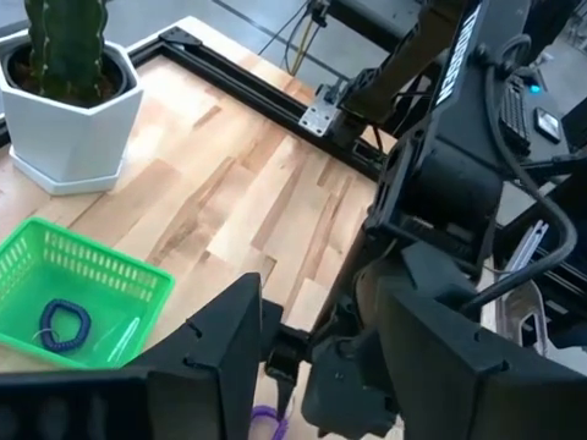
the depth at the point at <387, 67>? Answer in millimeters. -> Close to 550 mm.
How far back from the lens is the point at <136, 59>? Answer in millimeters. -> The camera is 660 mm from the point at <136, 59>.
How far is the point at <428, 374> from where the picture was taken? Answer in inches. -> It's 3.0 in away.
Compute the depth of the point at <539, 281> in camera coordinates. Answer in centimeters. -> It's roughly 77.4 cm from the lens.
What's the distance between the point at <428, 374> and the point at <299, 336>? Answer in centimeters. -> I'd say 26.2 cm.
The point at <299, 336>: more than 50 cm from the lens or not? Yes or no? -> no
